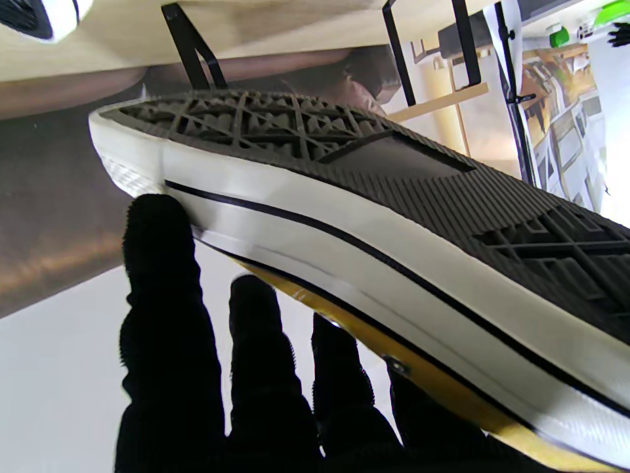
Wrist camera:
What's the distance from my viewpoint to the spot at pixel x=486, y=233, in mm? 79 millimetres.
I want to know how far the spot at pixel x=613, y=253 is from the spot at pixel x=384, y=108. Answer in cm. 72.6 centimetres.
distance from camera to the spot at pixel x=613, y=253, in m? 0.077 metres.
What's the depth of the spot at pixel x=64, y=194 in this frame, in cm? 43.8 centimetres.
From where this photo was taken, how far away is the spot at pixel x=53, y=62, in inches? 14.4 inches.
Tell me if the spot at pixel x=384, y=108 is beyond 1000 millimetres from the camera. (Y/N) N.
